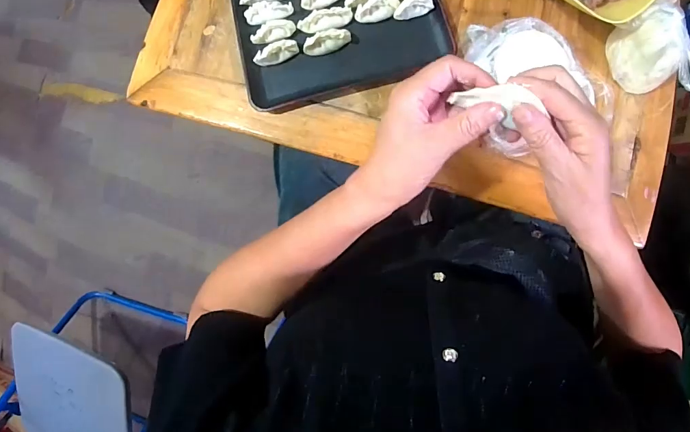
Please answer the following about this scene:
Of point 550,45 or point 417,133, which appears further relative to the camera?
point 550,45

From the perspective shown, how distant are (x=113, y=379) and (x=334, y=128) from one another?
720mm

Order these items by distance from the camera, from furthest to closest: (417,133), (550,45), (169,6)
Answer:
(169,6) → (550,45) → (417,133)

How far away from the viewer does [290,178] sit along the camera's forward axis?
1.781 ft

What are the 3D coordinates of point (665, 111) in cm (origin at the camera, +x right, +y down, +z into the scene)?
(39.9, -12.5, 40.0)

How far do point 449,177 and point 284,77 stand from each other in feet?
0.686

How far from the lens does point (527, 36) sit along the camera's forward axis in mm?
387

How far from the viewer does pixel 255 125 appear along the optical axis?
1.480 ft

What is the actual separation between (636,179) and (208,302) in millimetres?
496

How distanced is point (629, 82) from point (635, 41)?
50mm

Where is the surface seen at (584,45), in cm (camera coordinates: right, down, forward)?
(28.2, -19.9, 40.8)

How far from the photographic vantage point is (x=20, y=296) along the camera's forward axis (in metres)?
1.245

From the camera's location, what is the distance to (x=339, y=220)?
12.69 inches

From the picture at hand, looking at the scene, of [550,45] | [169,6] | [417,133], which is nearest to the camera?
[417,133]

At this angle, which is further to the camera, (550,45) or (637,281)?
(550,45)

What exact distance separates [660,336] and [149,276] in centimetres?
121.4

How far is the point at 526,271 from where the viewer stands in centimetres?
39.5

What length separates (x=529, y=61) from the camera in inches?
15.43

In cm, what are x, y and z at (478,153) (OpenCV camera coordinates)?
(14.3, -6.6, 43.1)

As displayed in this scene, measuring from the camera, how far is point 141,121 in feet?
3.706

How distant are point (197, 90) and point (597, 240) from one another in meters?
0.435

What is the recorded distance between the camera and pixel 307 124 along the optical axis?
17.52 inches

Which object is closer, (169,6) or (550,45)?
(550,45)
